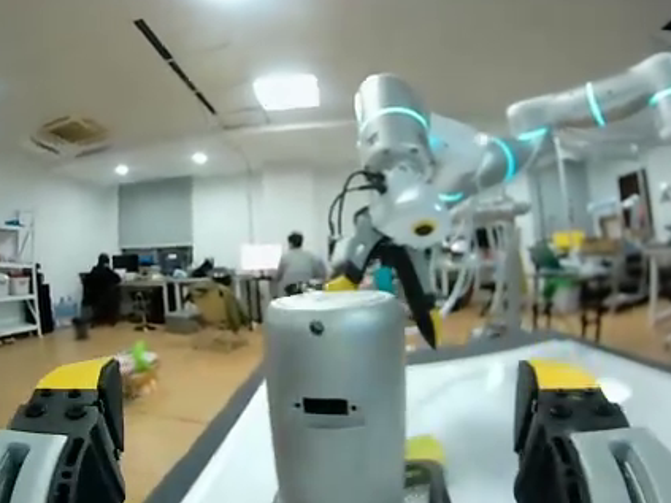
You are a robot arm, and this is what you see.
Q1. What is the direct line distance between the spot at pixel (478,110) and the spot at pixel (268,240) (m)? Use a full sentence.
A1. From the spot at pixel (478,110) to the spot at pixel (268,240) it is 3.43 metres.

Q2. What is the direct line distance between the spot at pixel (62,194) and the spot at pixel (276,240) (m)? Use a full sentence.
A2. From the spot at pixel (62,194) to the spot at pixel (276,240) it is 3.55 metres.

Q3. What is the direct line distance between the spot at pixel (454,111) and the spot at pixel (38,162) (m)? Use a full sentence.
A3. From the spot at pixel (454,111) to the spot at pixel (38,162) it is 5.83 metres.

Q4. how far past the spot at pixel (478,110) is the spot at pixel (276,240), depth-wise
(in m) Use a full sentence.
A4. The distance from the camera to the spot at pixel (276,240) exceeds that to the spot at pixel (478,110) by 1.31 metres.

Q5. Check whether the distance from the camera to the spot at pixel (62,194) exceeds 2.3 metres. (Y/N)
A5. Y

Q6. Find the distance between the spot at pixel (268,240) and the camera. (in m) Use a full sentence.
A6. The spot at pixel (268,240) has a depth from the camera of 4.93 metres.

Q7. What's the camera depth reading for the spot at pixel (38,162) (m)? Use a full sentence.
A7. The estimated depth of the spot at pixel (38,162) from the camera is 3.33 metres.

